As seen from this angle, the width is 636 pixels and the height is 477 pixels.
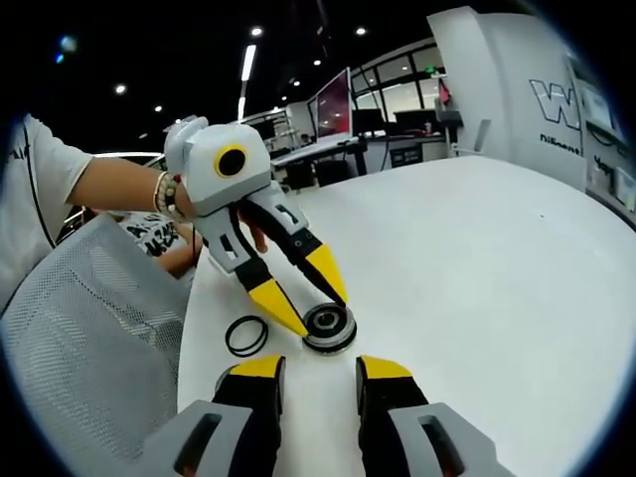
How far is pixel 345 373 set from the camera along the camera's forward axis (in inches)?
5.11

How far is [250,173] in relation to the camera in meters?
0.158

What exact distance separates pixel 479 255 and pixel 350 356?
0.592ft

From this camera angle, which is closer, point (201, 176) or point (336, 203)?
point (201, 176)

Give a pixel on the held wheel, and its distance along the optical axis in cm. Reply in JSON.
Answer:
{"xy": [328, 326], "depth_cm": 14.8}

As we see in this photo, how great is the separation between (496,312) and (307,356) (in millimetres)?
163

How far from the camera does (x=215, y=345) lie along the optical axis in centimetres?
17.2

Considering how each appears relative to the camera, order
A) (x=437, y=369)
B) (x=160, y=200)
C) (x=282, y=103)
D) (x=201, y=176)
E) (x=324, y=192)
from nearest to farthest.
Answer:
(x=437, y=369), (x=201, y=176), (x=160, y=200), (x=324, y=192), (x=282, y=103)

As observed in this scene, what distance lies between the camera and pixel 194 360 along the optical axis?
15.8cm

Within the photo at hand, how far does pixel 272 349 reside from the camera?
16.0 centimetres

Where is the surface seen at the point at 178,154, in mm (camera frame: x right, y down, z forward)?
(-113, -76, 126)

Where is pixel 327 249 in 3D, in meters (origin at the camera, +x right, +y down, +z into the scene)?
(0.005, 0.000, 0.164)

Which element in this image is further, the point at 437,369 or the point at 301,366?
the point at 301,366

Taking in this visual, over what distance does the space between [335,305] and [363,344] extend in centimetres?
3.8

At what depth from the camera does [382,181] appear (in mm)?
496

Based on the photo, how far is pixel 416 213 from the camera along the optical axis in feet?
1.016

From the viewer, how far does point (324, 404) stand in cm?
11.2

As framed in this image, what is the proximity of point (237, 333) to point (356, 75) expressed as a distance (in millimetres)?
4292
